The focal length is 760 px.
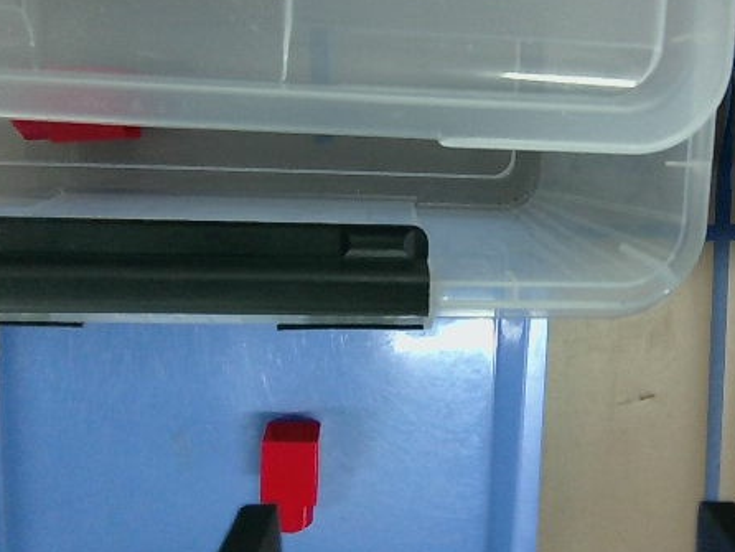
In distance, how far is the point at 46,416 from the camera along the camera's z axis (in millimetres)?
449

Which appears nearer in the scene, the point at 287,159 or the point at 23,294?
the point at 23,294

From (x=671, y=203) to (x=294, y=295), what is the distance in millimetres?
143

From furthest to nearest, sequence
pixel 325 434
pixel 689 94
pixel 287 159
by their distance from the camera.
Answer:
pixel 325 434, pixel 287 159, pixel 689 94

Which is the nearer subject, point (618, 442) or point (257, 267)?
point (257, 267)

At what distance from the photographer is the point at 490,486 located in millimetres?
464

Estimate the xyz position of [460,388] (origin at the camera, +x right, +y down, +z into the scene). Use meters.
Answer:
(0.055, 0.067, 0.453)

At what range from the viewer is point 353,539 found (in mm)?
467

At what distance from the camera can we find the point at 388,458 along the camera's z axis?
0.459 meters

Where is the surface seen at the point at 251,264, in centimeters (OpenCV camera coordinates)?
(-4.0, -0.4, 26.7)

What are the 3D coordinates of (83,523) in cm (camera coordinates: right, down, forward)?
(-16.2, 14.1, 46.0)

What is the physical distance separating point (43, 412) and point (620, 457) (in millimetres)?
338

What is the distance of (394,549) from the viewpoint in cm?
46.9

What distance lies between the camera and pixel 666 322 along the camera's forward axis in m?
0.450

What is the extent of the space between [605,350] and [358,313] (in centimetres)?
23.8

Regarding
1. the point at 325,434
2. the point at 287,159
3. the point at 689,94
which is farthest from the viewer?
the point at 325,434

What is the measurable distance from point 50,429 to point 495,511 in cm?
26.1

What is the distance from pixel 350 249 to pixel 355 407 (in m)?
0.203

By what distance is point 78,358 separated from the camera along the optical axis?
1.456ft

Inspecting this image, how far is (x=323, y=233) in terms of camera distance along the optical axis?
0.889 feet

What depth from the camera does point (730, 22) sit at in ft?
0.811

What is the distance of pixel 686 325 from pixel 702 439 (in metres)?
0.074

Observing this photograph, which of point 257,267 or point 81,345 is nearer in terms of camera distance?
point 257,267
